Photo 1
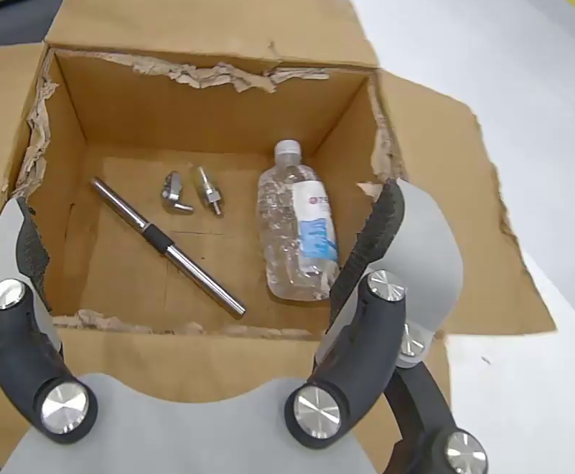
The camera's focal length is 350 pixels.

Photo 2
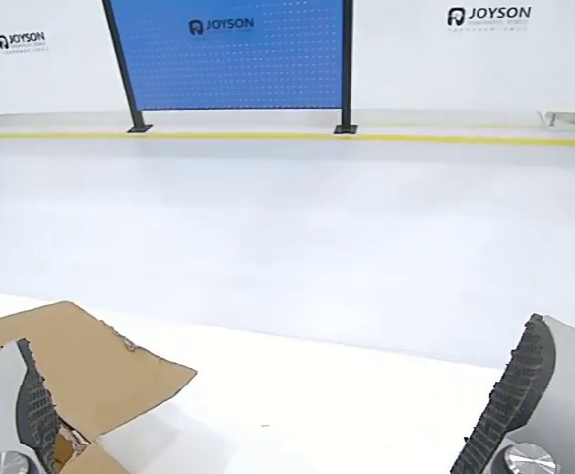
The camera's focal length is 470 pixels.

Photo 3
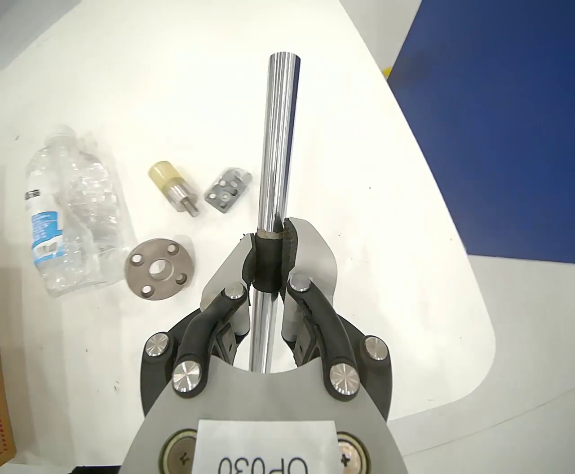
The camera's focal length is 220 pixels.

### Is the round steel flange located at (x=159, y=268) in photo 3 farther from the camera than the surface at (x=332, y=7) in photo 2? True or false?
false

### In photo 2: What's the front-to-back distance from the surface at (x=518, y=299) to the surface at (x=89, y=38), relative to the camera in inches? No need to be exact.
61 in

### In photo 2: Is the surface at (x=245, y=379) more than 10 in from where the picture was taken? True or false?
true

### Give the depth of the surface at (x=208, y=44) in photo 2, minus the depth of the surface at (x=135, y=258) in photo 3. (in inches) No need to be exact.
112 in

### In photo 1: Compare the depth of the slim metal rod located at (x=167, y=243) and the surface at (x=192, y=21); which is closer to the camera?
the surface at (x=192, y=21)

